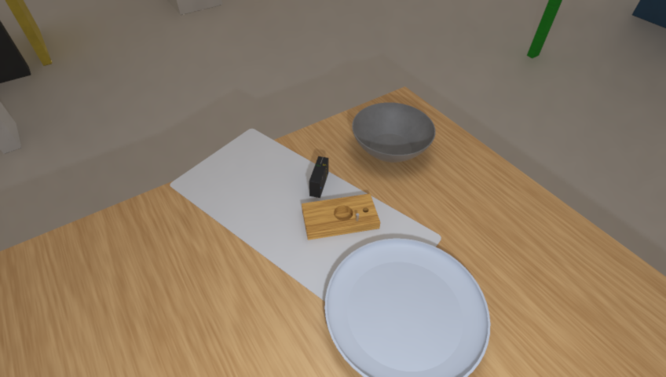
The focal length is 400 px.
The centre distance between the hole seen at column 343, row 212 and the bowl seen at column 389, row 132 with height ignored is 209 millimetres.
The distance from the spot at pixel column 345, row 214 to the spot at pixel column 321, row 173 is 84 millimetres.
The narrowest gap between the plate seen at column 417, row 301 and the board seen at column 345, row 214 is 37 millimetres.
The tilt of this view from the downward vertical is 42°.
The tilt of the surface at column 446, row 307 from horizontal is 0°.
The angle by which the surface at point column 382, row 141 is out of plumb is 90°.
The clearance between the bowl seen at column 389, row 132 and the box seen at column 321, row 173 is 65 millimetres.
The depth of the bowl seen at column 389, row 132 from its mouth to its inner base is 53 millimetres.
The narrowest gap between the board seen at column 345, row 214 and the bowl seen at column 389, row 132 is 75 millimetres.
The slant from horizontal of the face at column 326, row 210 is 0°.
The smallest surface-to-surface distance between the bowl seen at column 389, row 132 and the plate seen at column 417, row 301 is 161 millimetres.
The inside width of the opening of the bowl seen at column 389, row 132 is 158 millimetres.
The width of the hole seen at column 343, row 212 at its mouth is 33 millimetres.
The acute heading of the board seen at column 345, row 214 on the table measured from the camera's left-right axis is 11°.
